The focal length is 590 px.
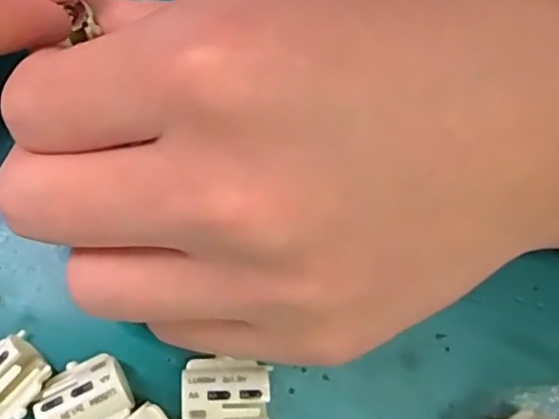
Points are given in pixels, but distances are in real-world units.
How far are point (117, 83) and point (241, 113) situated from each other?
0.98 inches

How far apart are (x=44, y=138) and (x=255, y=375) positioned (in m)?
0.076

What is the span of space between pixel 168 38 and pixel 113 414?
0.300 feet

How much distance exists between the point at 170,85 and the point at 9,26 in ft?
0.184

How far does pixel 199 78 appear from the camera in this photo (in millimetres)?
95

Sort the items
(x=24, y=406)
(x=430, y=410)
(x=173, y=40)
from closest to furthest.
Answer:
(x=173, y=40) → (x=24, y=406) → (x=430, y=410)

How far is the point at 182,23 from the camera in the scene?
9.7 centimetres

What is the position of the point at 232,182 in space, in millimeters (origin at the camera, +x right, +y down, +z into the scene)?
(-8, -4, 97)

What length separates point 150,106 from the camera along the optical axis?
9.9 cm

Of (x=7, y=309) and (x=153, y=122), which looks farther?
(x=7, y=309)

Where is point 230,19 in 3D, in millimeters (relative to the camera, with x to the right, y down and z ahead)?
(-8, -31, 97)

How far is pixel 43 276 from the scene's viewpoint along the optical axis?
0.157 meters

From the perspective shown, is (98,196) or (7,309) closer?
(98,196)

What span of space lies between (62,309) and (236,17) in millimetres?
97

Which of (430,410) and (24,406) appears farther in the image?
(430,410)

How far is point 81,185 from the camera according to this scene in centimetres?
11.0

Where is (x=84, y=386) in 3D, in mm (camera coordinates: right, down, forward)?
(-47, 43, 140)

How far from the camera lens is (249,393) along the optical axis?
14.4 centimetres

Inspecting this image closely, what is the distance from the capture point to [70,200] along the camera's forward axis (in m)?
0.112

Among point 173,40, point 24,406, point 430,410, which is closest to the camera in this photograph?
point 173,40

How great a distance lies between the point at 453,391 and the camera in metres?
0.166

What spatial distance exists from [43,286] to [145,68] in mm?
84

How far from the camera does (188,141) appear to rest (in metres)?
0.098
